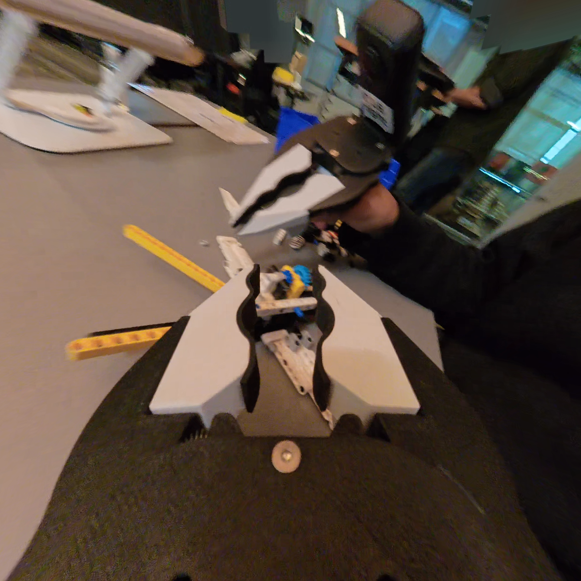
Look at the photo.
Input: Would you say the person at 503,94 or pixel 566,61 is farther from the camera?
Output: pixel 566,61
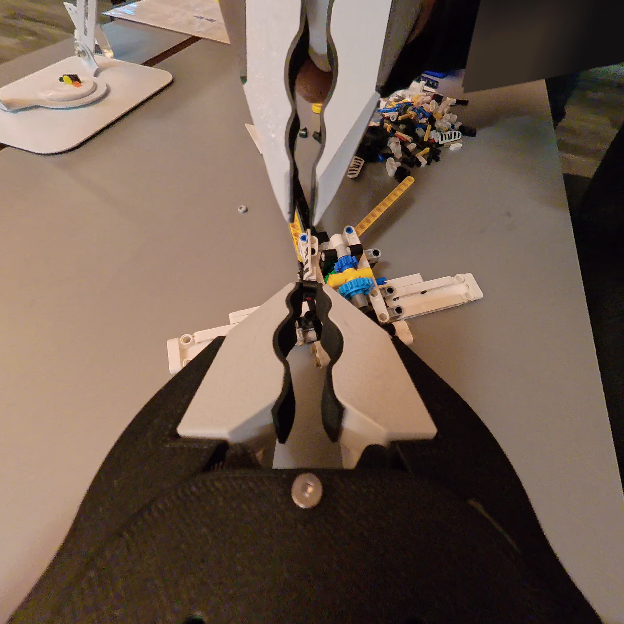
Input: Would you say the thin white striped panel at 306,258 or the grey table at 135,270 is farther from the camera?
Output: grey table
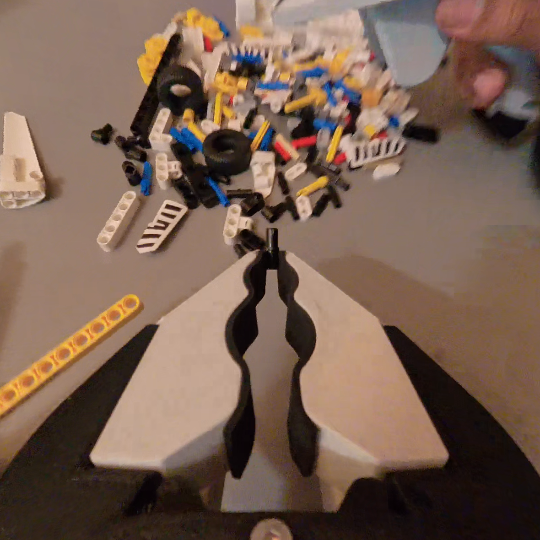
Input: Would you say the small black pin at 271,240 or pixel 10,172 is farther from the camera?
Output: pixel 10,172
